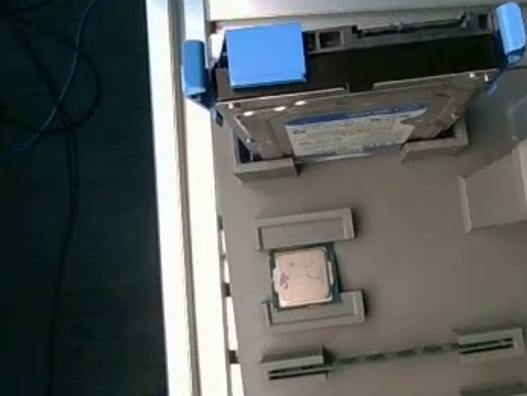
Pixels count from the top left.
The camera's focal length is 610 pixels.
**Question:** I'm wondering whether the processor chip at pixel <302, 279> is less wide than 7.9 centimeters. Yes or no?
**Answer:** yes

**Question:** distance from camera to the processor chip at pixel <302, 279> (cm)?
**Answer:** About 34.1 centimeters from the camera.

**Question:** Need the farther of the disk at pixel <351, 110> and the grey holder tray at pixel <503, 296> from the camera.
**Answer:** I think the grey holder tray.

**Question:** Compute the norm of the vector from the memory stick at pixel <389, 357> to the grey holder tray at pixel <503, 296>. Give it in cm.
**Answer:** Roughly 7.7 centimeters.

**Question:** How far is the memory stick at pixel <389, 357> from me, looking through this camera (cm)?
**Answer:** I'd estimate 34.1 centimeters.

